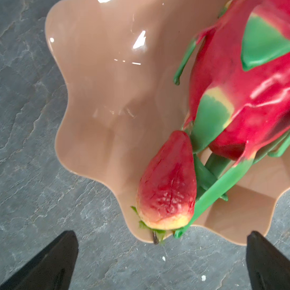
the small red fruit at x=167, y=185 physical width = 0.042 m
distance from camera to the small red fruit at x=167, y=185 = 0.127 m
closer to viewer the tan wavy dish at x=107, y=83 vs the red dragon fruit at x=268, y=78 = the red dragon fruit
the red dragon fruit at x=268, y=78 distance from the small red fruit at x=167, y=185 = 0.088 m
